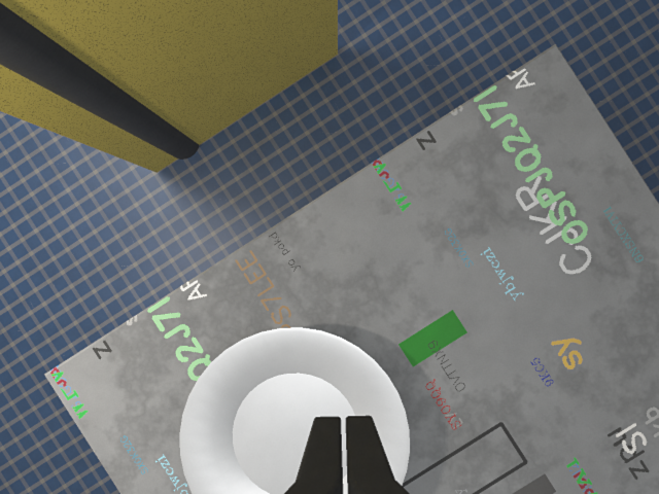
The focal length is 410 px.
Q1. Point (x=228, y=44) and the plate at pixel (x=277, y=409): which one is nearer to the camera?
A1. the plate at pixel (x=277, y=409)

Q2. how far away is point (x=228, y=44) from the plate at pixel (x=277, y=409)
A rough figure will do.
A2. 624 millimetres

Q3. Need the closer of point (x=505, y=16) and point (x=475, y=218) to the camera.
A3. point (x=475, y=218)

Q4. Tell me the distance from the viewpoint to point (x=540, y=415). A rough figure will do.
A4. 343 millimetres

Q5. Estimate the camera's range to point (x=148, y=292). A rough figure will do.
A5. 1024 millimetres

